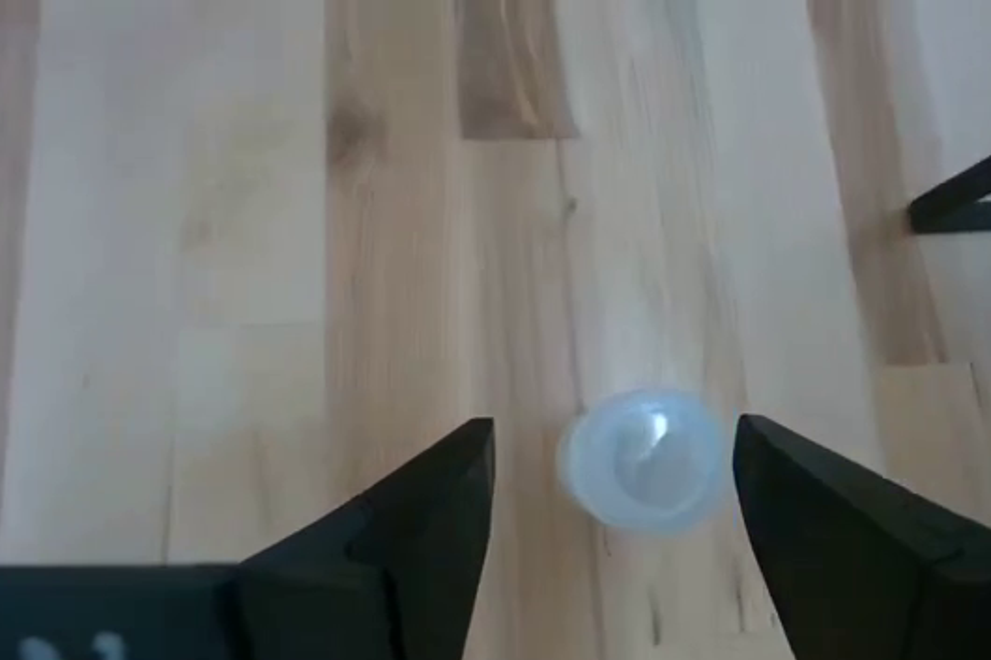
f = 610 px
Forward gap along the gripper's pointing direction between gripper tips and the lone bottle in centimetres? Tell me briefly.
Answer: 1.7 cm forward.
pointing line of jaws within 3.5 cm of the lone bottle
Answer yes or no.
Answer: yes
